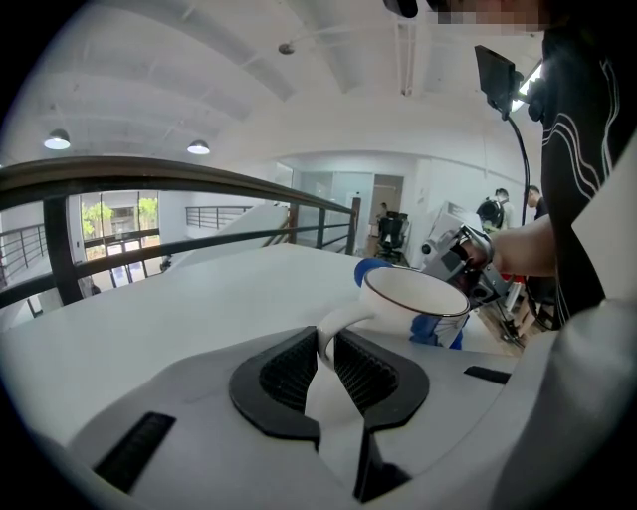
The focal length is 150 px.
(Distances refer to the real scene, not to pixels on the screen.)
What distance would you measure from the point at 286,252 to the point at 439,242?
456 millimetres

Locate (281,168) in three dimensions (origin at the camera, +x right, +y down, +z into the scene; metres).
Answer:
(-1.315, -2.685, 4.242)

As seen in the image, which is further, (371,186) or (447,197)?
(371,186)

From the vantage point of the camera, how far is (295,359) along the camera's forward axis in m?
0.074

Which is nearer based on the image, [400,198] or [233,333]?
[233,333]

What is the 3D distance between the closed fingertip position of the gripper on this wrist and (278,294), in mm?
178

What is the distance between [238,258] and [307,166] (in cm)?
491.9

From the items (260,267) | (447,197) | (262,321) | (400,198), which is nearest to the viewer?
(262,321)

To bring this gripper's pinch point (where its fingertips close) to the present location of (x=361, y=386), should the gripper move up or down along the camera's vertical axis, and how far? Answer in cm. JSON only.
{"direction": "down", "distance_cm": 2.4}

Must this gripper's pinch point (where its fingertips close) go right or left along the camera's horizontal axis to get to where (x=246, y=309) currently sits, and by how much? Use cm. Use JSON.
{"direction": "left", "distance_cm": 12.5}

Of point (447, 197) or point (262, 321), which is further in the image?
point (447, 197)

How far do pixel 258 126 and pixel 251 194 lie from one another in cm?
416.3

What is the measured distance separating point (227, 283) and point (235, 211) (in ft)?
15.798

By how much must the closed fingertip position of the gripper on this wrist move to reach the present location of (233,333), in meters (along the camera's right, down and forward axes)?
(-0.119, 0.044, 0.048)

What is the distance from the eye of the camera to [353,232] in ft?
9.354

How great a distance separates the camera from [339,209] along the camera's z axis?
5.784 ft

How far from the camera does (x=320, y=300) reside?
258 mm

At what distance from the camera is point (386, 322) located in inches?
4.14

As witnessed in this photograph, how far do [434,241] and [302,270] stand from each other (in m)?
0.298

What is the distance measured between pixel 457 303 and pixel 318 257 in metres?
0.428

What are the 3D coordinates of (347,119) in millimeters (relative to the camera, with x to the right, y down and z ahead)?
(490, -2713, 2386)

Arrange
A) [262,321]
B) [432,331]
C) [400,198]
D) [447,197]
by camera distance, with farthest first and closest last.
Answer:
1. [400,198]
2. [447,197]
3. [262,321]
4. [432,331]

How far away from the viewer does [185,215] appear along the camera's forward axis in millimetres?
4744

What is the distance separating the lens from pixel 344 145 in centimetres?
258.3

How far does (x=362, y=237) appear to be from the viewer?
4726 millimetres

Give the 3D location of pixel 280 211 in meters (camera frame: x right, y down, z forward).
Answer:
(-0.975, -0.974, 3.263)

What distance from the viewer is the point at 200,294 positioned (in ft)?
0.715
